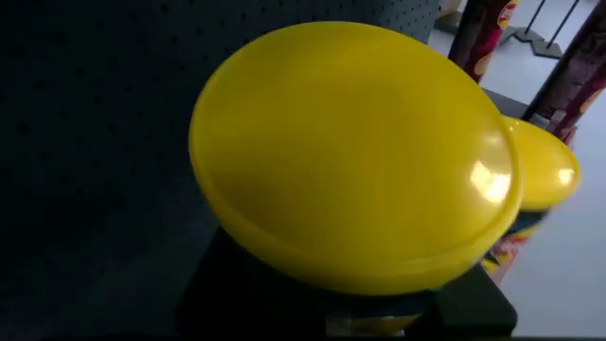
How much farther than the surface at 154,77 is the surface at 169,211 from the camera? Reply in plain English.
Answer:
The range offset of the surface at 169,211 beyond the surface at 154,77 is 87 millimeters.
